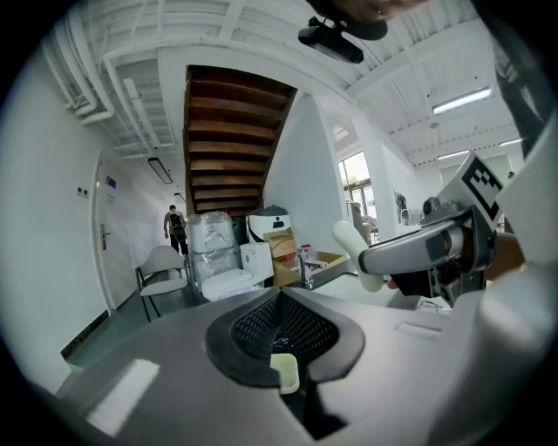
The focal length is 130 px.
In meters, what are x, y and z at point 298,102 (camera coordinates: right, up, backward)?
(0.246, 1.617, -1.379)

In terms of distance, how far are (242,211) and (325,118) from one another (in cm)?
218.9

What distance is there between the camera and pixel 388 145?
7.714 feet

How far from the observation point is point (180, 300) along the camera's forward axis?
4.782 ft

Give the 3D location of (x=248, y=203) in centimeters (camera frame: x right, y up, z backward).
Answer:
(-65.4, 41.0, -262.6)

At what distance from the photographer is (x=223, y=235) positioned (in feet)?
4.627

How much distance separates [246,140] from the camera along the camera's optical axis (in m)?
1.667

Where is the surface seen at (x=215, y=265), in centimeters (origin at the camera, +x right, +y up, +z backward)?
(-70.9, -46.2, -133.4)

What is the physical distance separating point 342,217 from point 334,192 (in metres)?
0.253

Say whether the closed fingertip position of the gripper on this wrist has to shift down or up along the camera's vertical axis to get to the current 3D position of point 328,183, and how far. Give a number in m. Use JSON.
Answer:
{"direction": "up", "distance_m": 0.465}

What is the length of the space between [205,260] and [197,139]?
60.06 inches

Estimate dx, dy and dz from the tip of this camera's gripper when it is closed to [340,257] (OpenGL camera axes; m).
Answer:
(0.563, -0.269, -1.055)

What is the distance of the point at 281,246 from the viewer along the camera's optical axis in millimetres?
1361

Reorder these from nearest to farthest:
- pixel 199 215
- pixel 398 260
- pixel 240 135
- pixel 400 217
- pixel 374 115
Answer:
pixel 398 260 < pixel 199 215 < pixel 240 135 < pixel 374 115 < pixel 400 217

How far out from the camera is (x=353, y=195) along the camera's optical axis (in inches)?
236.75

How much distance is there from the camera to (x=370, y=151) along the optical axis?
5.006 feet

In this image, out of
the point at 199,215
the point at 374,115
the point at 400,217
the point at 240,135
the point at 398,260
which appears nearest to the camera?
the point at 398,260

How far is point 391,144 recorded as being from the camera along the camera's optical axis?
229.3 centimetres

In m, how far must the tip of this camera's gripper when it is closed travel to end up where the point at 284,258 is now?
1.290

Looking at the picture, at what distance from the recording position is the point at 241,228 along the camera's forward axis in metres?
2.195

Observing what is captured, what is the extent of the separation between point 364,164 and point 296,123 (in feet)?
17.279

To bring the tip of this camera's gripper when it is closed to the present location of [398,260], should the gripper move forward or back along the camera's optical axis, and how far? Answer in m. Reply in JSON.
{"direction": "back", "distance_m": 0.023}

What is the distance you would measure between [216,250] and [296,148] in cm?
157.5

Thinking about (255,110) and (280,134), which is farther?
(280,134)

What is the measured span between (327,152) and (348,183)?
19.079ft

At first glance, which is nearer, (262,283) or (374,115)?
(262,283)

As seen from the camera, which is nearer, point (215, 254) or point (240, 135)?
point (215, 254)
